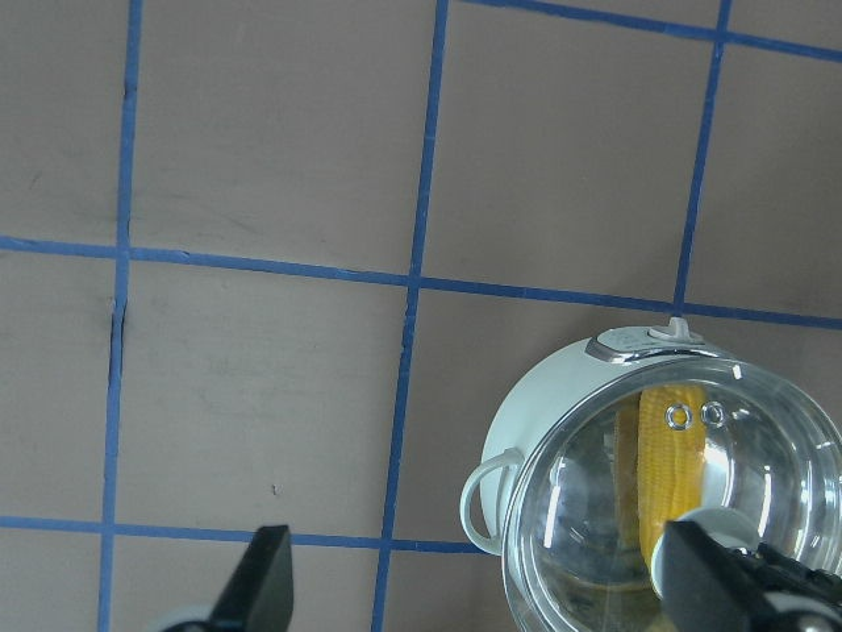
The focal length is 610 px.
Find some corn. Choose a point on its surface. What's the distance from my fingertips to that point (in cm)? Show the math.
Where the fingertips would meet: pixel (471, 536), depth ≈ 16.0 cm
Corn: pixel (671, 454), depth ≈ 47.0 cm
Forward = object depth − fingertip depth = 47.0 − 16.0 = 31.0 cm
Right of the fingertips ≈ 17.7 cm
Down from the fingertips ≈ 5.0 cm
Total distance = √(forward² + right² + down²) = √(31.0² + 17.7² + 5.0²) = 36.0 cm
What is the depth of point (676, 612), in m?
0.137
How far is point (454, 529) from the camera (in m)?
0.555
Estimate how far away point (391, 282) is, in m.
0.523
